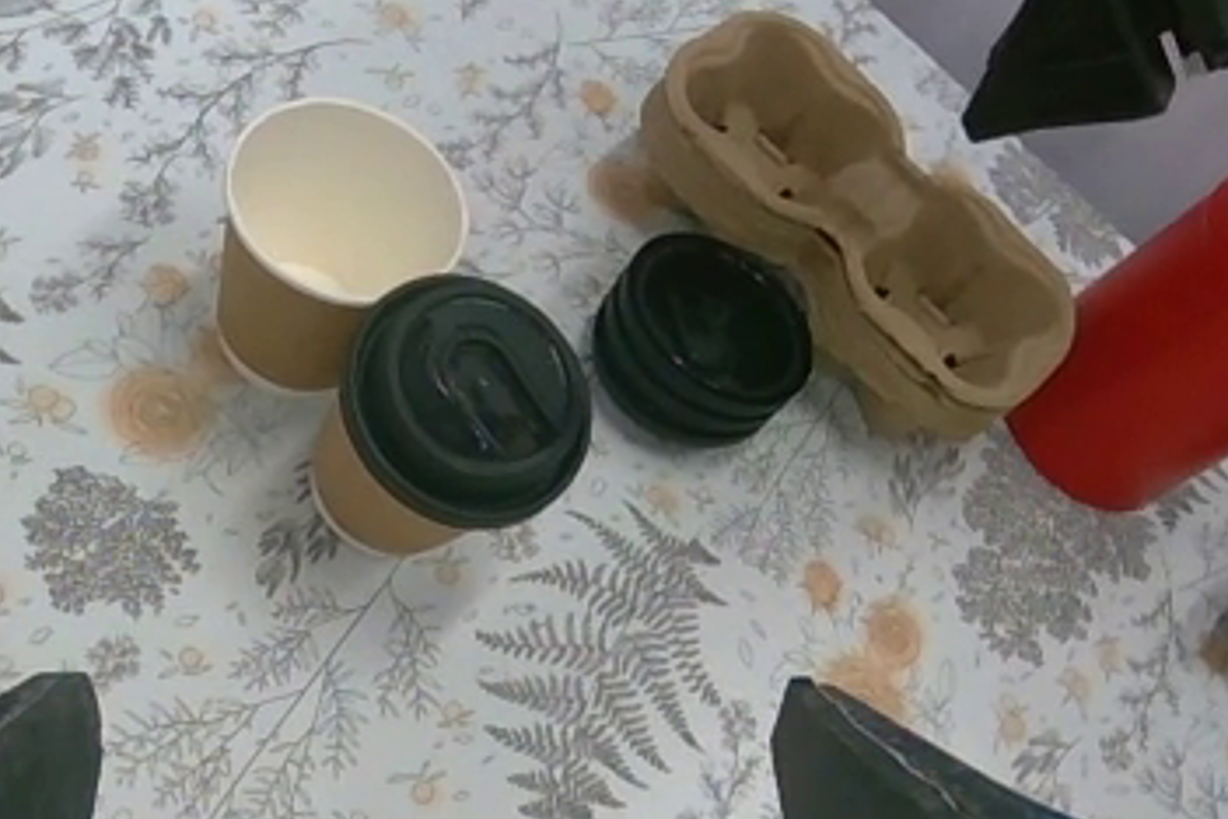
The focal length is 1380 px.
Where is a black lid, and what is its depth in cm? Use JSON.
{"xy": [463, 390], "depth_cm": 44.6}
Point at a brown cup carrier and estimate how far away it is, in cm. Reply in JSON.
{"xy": [939, 306], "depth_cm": 64.1}
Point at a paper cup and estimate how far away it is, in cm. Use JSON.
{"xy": [348, 208], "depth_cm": 49.6}
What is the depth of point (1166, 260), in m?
0.599
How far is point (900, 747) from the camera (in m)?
0.119
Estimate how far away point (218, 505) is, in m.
0.520
